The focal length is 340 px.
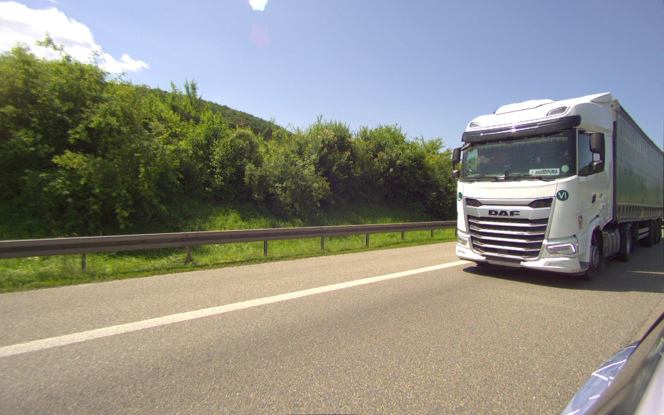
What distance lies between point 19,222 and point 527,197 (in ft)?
39.1

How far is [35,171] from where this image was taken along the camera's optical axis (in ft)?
28.6

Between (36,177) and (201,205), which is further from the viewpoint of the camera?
(201,205)

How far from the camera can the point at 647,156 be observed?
1125 centimetres

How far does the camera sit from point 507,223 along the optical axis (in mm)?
7350

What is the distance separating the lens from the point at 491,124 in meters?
7.50

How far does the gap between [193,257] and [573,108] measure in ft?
28.0

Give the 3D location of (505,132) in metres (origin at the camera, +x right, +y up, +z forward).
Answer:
(3.88, 1.48, 7.48)

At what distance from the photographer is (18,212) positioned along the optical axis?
29.3 ft

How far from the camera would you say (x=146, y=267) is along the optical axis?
7.21 m

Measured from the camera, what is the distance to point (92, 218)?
9532mm

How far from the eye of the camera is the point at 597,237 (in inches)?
277

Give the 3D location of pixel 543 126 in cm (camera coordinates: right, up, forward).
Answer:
(422, 146, 671)

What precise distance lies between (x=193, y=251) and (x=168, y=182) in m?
5.34

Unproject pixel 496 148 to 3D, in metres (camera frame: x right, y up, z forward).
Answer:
(4.34, 1.35, 8.80)

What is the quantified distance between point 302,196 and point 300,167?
1.16 metres

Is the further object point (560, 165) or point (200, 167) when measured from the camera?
point (200, 167)

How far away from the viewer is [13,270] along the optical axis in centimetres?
629

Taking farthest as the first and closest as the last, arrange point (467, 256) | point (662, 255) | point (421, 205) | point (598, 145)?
point (421, 205), point (662, 255), point (467, 256), point (598, 145)

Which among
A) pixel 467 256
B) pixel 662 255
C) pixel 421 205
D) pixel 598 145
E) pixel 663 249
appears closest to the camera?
pixel 598 145

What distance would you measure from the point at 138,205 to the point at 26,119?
3412 mm

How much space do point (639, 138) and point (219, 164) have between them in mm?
13685

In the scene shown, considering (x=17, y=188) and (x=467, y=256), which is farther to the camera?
(x=17, y=188)
